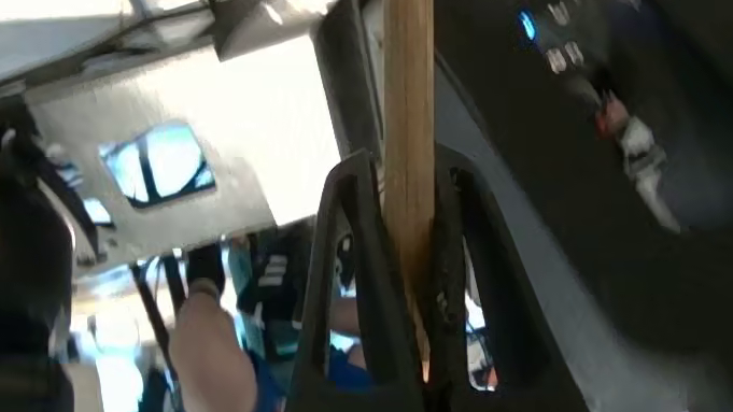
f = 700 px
Q: Give the 3D distance separating point <304, 26> and point <302, 10>. Give it in millimetres. Return JSON.
A: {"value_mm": 9}
Q: What is the distance between the camera and point <37, 335>, in millimetres? Return JSON.
A: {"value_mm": 336}
Q: i need the depth for point <302, 10>
Give it in millimetres. Return JSON.
A: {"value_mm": 353}
